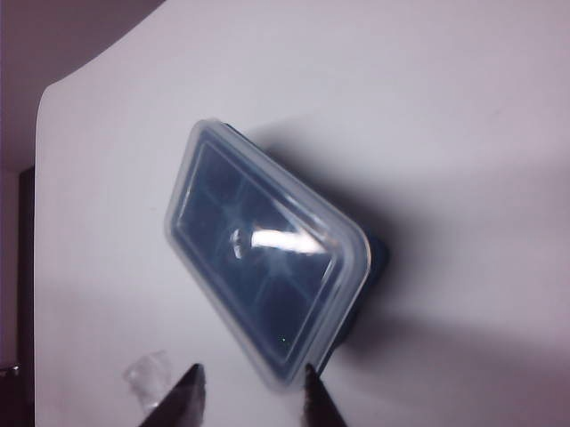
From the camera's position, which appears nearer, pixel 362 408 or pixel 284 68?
pixel 362 408

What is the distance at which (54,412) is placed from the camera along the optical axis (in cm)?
43.6

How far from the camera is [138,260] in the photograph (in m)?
0.326

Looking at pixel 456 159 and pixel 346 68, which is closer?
pixel 456 159

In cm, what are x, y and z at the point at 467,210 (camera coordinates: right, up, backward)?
(6.4, 0.1, -14.8)

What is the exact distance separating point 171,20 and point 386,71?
0.205m

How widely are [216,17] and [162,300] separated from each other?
200 mm

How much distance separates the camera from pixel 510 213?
138mm

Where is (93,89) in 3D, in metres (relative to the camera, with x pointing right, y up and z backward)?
(-0.200, 0.126, -0.416)

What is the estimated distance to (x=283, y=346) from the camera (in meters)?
0.159

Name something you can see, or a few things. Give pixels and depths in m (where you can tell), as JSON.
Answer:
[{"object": "tray", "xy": [374, 258]}, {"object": "lid", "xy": [268, 250], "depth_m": 0.166}, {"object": "small clear scrap", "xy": [147, 374]}]

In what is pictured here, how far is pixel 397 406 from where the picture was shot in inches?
6.32

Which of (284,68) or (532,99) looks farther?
(284,68)

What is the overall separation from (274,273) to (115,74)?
1.009 ft

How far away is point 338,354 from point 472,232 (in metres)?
0.080

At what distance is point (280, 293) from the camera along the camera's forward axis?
161 mm

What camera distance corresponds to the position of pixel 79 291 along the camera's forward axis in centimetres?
40.8

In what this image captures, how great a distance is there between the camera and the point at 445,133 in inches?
6.15
